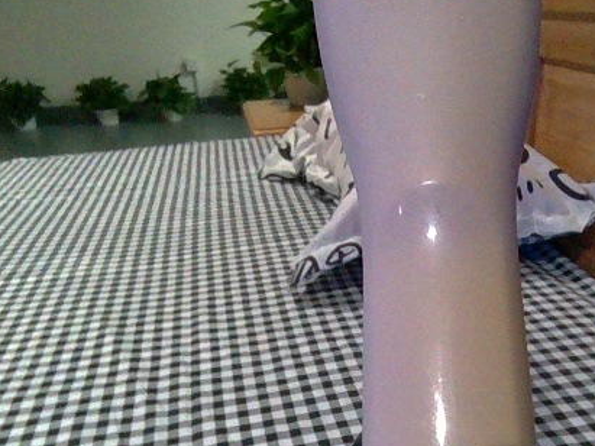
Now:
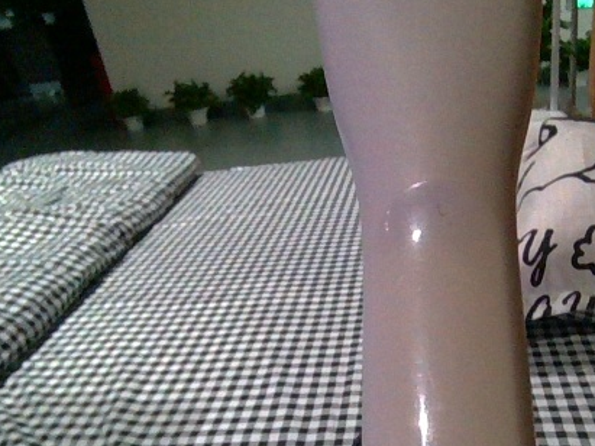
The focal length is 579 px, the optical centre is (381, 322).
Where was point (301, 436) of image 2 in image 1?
[151, 384]
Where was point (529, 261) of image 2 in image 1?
hidden
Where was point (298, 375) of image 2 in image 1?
[136, 333]
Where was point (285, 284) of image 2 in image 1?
[103, 259]
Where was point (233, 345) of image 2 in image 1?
[51, 315]
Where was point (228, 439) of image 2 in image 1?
[62, 400]
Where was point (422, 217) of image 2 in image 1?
moved
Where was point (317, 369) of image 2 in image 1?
[157, 326]
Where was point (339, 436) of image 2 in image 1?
[194, 379]
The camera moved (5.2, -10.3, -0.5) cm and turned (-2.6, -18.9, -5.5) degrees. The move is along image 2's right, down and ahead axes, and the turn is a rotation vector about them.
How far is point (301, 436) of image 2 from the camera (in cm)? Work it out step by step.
Same point in image 1: (151, 384)
Lens distortion: small
With the camera's turn undone = (151, 384) rotated by (2.6, 18.9, 5.5) degrees = (350, 342)
Shift in y = 342 − 436 = -94 px
Pixels from centre = 342 − 322 = 20 px
Depth = (focal length × move down − pixels from centre × move ahead) / shift = (579 × (-10.3) − 20 × (-0.5)) / (-94) = (-5963.7 − (-10)) / (-94) = -5953.7 / (-94) = 63.3 cm
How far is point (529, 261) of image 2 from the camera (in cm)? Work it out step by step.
Same point in image 1: hidden, so can't triangulate
Depth ≈ 70.2 cm
